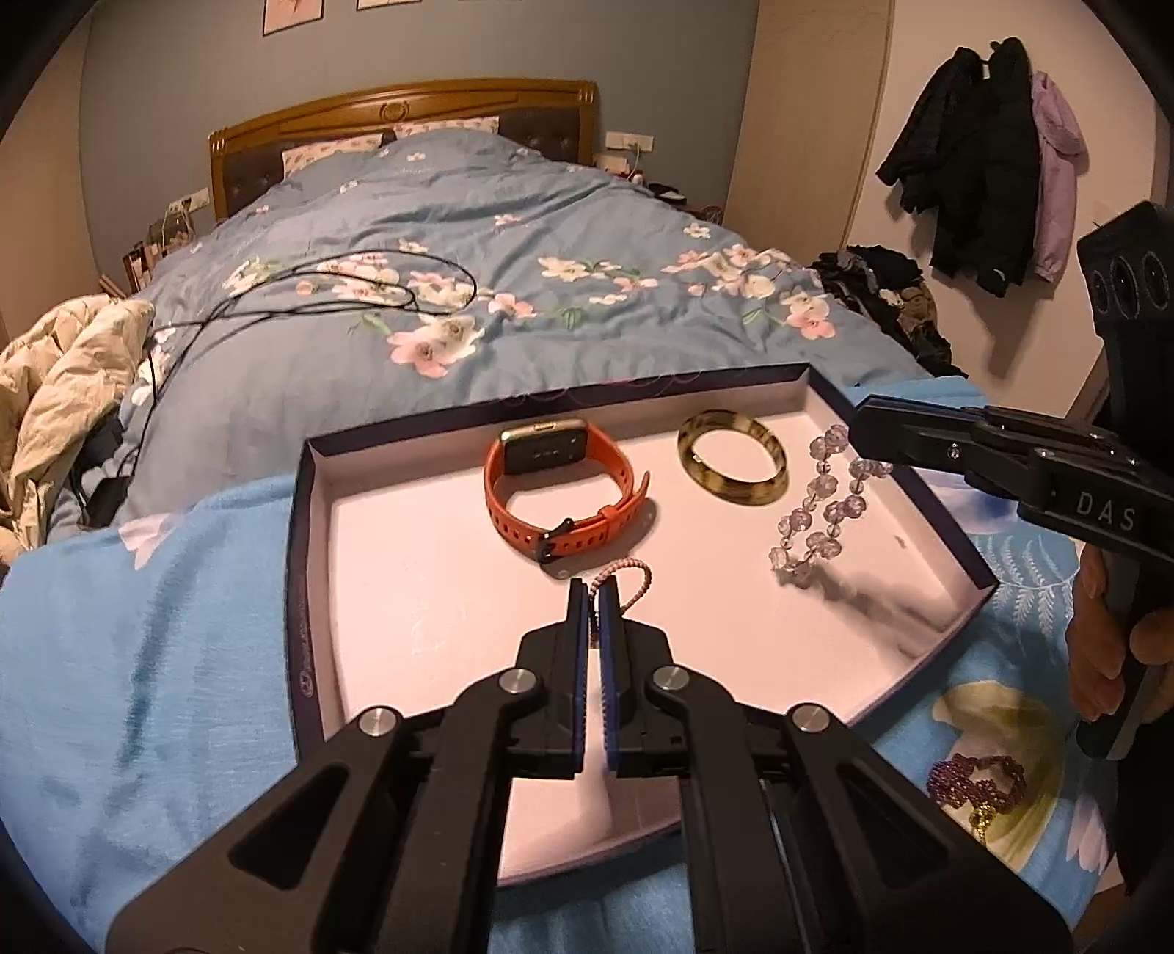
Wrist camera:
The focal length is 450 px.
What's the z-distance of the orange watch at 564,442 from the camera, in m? Estimated at 0.208 metres.
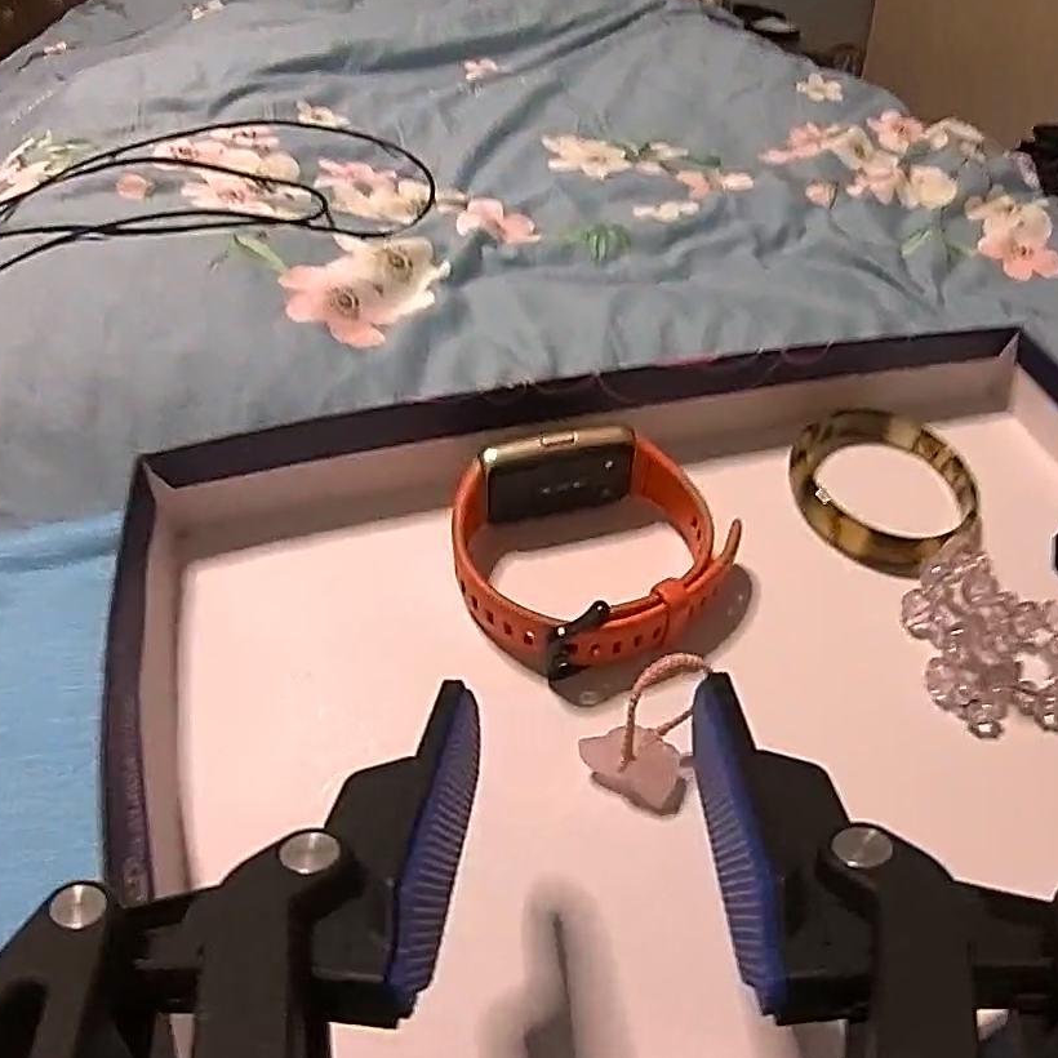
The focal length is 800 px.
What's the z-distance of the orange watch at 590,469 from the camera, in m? Estimated at 0.210 metres.
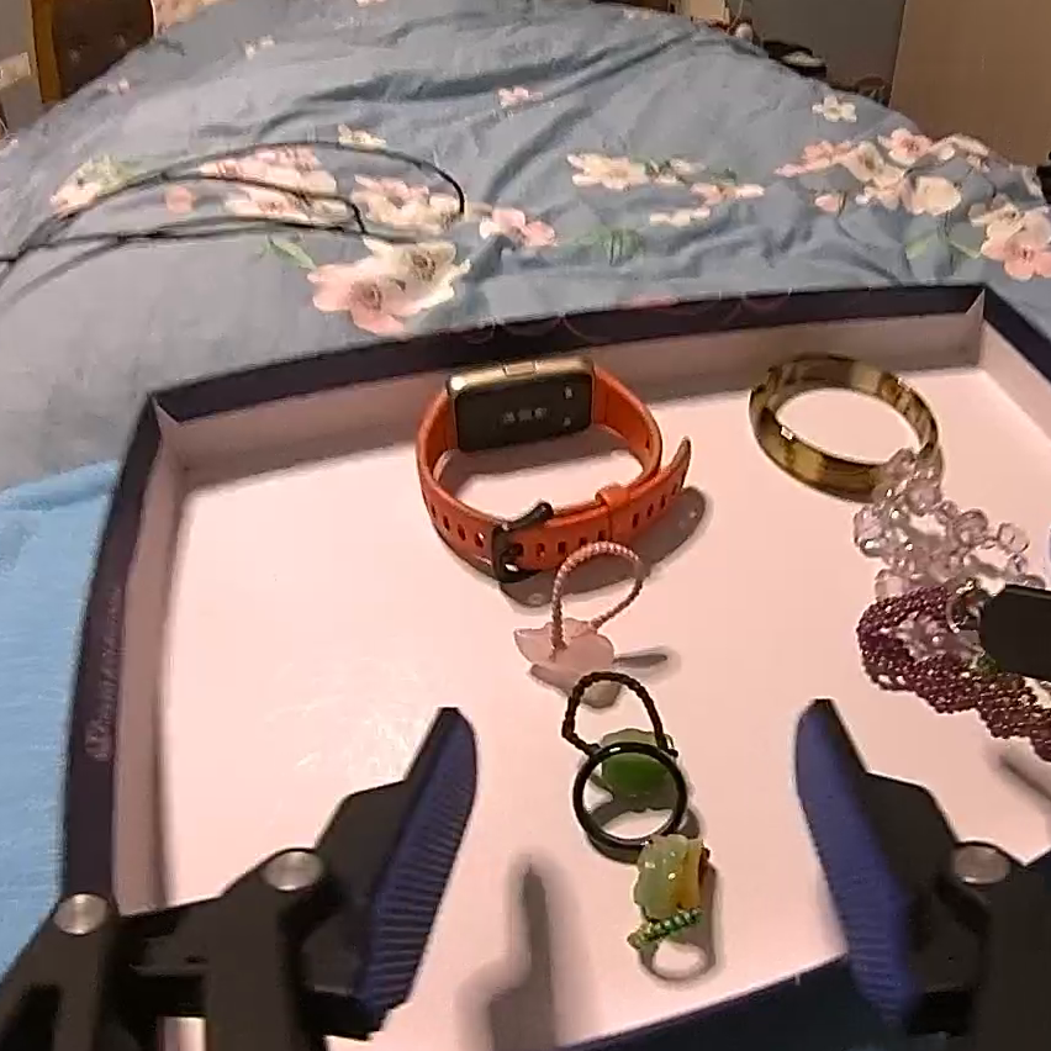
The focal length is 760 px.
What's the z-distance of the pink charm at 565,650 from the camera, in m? Estimated at 0.163 metres.
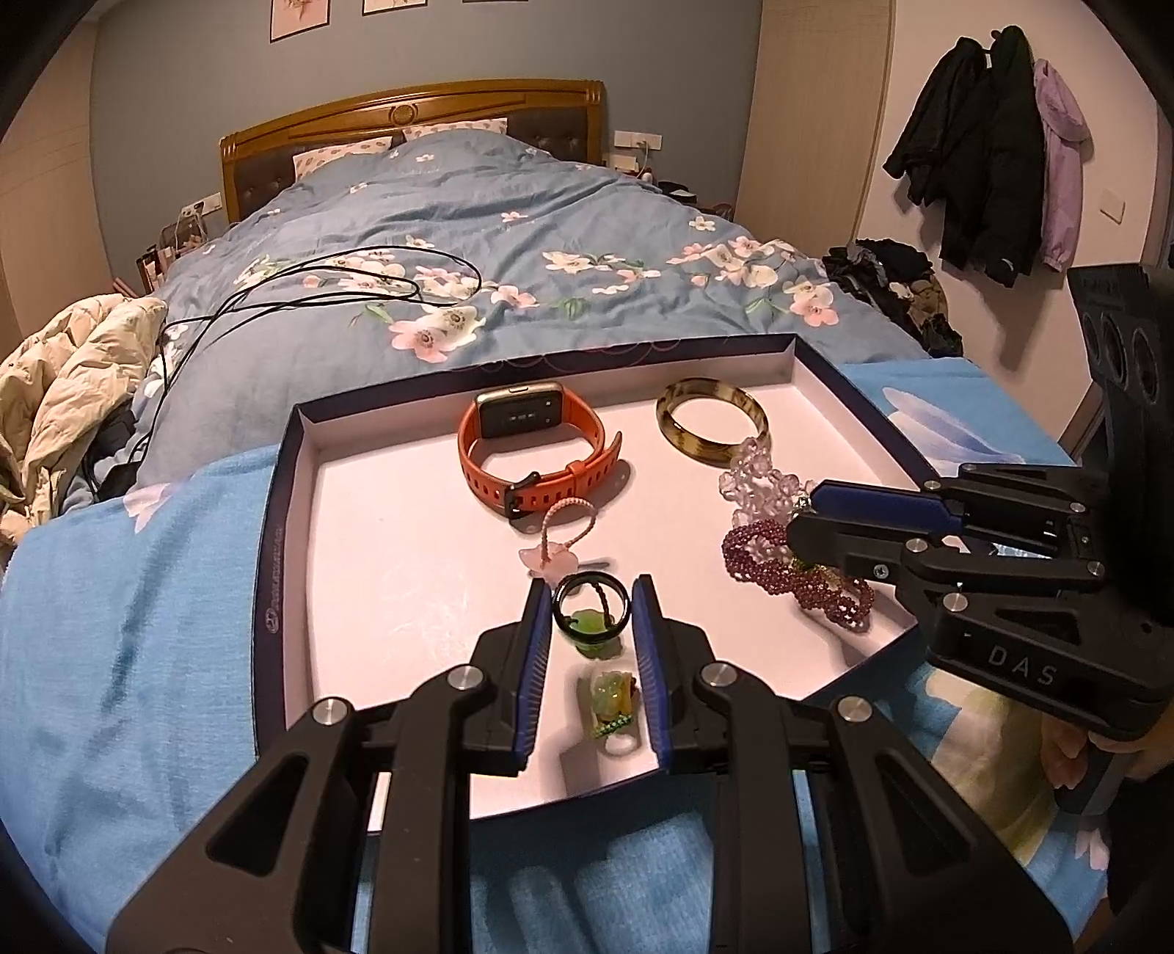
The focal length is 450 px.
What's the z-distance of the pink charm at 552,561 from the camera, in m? Estimated at 0.161 metres.
